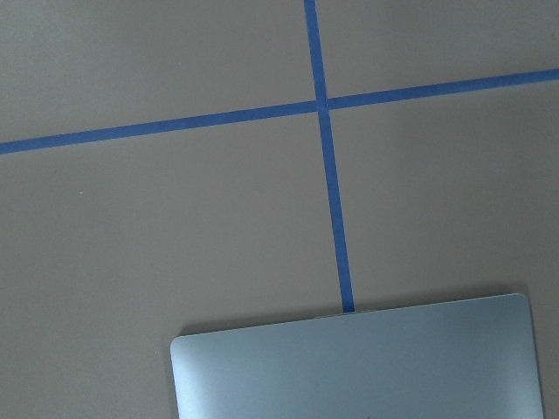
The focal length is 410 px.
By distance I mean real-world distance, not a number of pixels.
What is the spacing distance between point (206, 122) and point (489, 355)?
1.033 feet

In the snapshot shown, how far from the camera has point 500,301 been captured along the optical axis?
344 mm

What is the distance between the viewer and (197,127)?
356mm

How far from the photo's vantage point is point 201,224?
1.168ft

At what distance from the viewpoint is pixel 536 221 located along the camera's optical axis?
34.8cm

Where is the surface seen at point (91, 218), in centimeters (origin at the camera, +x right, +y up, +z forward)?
(-16.6, -0.6, 35.8)

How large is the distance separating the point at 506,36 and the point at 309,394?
0.35 m

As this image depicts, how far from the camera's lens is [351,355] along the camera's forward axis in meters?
0.35

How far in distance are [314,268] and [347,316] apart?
0.05 metres

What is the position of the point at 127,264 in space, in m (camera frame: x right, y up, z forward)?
(-0.134, -0.046, 0.358)

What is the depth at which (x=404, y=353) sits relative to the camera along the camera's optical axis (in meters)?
0.35

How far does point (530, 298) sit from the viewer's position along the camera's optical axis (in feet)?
1.14

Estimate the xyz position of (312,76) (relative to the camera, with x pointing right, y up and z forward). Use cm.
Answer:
(2.8, 11.8, 35.3)

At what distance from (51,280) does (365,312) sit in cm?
27.7

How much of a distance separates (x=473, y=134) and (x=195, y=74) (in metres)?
0.25

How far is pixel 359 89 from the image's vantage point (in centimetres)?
35.2

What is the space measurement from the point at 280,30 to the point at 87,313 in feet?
0.99

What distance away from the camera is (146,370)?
0.36 meters
